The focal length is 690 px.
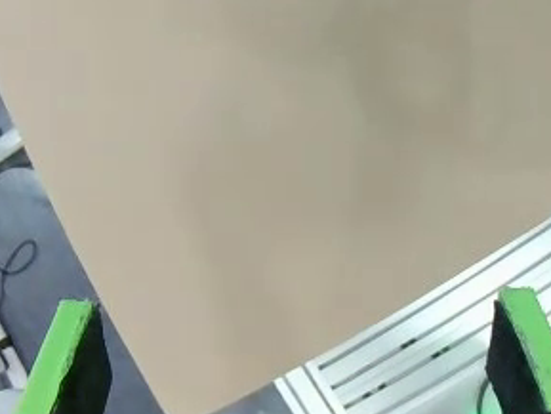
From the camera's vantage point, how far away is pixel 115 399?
1.772 metres

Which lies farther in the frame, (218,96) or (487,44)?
(218,96)

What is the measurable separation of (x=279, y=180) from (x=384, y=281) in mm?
151

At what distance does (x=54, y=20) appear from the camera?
2.596 feet

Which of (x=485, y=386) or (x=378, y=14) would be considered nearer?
(x=378, y=14)

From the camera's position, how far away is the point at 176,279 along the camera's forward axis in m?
0.755

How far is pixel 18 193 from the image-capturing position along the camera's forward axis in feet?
5.994

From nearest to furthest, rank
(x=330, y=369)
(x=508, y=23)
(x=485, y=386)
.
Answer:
1. (x=508, y=23)
2. (x=485, y=386)
3. (x=330, y=369)

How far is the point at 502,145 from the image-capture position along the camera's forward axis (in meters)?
0.667

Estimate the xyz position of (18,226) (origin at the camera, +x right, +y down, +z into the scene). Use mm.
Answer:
(-711, 65, 1829)

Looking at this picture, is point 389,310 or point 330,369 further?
point 330,369

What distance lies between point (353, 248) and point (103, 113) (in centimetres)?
32.2

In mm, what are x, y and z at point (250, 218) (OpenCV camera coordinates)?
(-26, 13, 733)

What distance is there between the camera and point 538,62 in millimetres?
655

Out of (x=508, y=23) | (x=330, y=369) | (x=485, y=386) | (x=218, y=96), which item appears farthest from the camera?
(x=330, y=369)

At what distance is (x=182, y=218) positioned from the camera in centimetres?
75.3

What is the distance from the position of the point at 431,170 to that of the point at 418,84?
0.089 m

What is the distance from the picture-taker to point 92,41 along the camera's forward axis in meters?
0.778

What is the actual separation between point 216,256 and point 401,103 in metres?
0.254

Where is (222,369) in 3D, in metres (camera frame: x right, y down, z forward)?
(-0.059, 0.178, 0.743)

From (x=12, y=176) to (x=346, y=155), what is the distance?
4.533 ft

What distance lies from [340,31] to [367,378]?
16.70 inches

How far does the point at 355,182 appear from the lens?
70.5 cm
